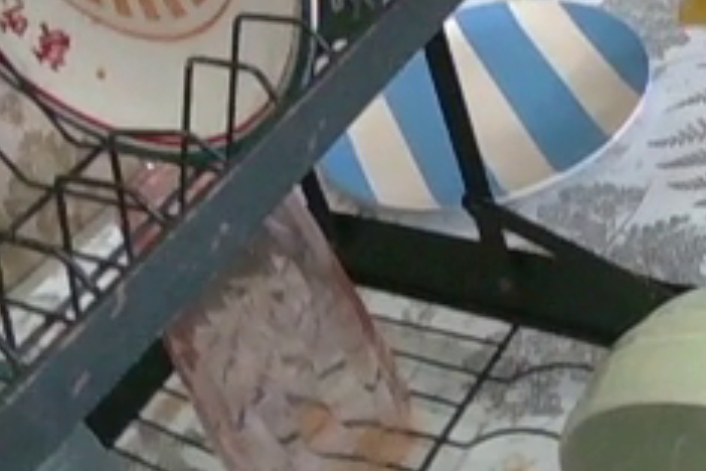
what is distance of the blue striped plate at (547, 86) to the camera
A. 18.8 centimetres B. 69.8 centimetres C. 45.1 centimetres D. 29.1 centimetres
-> B
